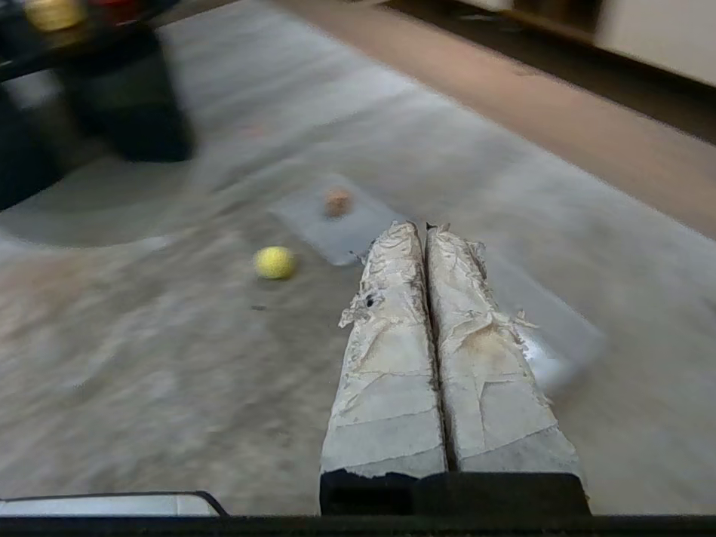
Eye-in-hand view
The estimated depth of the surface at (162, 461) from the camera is 0.77 m.
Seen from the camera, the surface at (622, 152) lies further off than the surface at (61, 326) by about 0.17 m.
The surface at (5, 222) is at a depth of 1.26 m.
